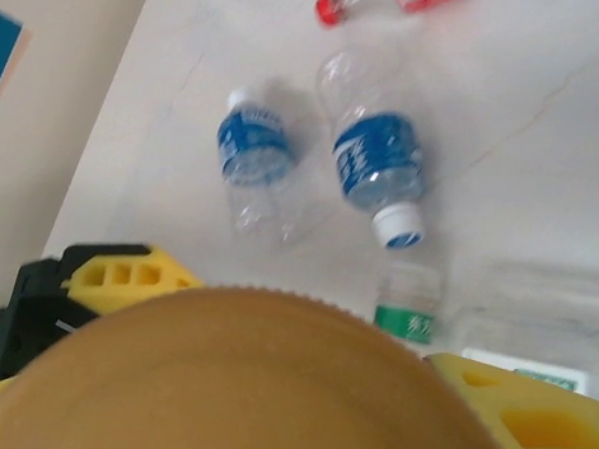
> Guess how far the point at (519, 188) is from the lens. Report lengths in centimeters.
34.2 cm
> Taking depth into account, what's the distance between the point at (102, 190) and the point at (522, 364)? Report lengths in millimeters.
565 mm
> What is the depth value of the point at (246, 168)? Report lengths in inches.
17.3 in
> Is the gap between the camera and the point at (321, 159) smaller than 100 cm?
yes
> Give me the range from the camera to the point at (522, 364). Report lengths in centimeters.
26.5 cm
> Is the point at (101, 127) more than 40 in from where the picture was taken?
no
